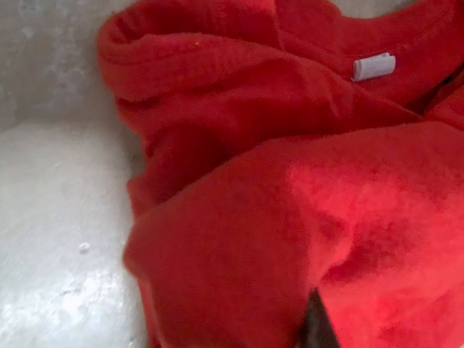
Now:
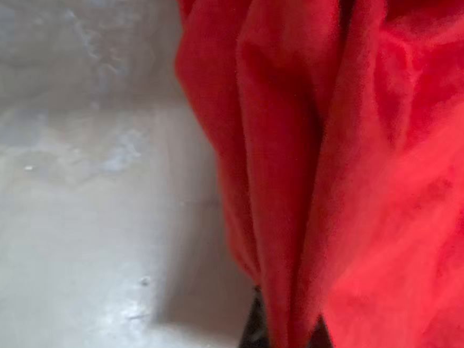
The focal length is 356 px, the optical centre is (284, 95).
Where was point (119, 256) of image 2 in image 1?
[52, 219]
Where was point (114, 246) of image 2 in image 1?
[45, 207]
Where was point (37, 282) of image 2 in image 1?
out of view
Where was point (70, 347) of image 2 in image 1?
out of view
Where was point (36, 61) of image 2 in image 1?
out of view
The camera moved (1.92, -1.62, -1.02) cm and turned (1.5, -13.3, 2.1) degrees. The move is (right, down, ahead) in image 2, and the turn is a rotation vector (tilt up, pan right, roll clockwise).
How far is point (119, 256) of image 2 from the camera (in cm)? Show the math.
Match in image 1: (52, 219)
Lens distortion: small, but non-square pixels can throw off triangulation
Depth by eye ≈ 14.3 cm
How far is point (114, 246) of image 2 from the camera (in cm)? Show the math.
Match in image 1: (45, 207)
Lens distortion: small, but non-square pixels can throw off triangulation
Depth by eye ≈ 14.2 cm
